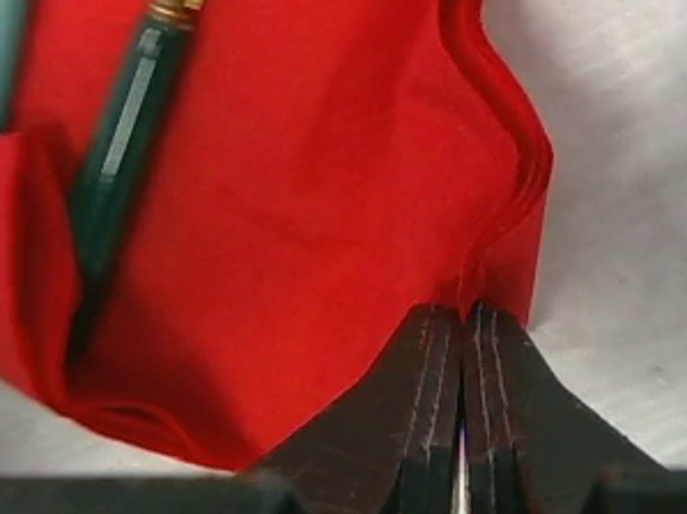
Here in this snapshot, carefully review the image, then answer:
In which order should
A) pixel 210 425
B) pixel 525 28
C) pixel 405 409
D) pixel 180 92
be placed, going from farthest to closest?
pixel 210 425 > pixel 180 92 > pixel 525 28 > pixel 405 409

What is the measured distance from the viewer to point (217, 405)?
0.649ft

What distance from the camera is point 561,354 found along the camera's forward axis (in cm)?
17.4

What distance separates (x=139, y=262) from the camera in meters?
0.192

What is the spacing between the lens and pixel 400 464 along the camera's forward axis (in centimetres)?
8.3

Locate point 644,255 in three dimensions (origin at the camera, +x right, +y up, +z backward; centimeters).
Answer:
(5.5, 0.0, -16.1)

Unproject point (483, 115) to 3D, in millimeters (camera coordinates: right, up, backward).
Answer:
(25, 25, -156)

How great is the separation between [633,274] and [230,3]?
0.088 metres

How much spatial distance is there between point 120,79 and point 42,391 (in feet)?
0.212

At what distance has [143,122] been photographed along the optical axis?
0.174 m

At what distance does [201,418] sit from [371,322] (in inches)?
1.79

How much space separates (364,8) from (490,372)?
7.5 cm

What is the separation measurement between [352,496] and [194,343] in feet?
0.412

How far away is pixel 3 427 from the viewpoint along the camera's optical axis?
22.9cm

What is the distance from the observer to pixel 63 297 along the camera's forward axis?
18.7 cm

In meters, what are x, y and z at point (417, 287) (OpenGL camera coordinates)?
(0.014, -0.006, -0.170)

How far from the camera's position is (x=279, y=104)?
168mm

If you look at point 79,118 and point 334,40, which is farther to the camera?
point 79,118

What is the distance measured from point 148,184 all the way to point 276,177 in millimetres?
27

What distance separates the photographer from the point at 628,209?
0.158 meters

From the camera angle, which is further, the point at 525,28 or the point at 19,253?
the point at 19,253

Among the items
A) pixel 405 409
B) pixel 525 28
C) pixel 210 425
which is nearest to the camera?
pixel 405 409

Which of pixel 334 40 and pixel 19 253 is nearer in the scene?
pixel 334 40
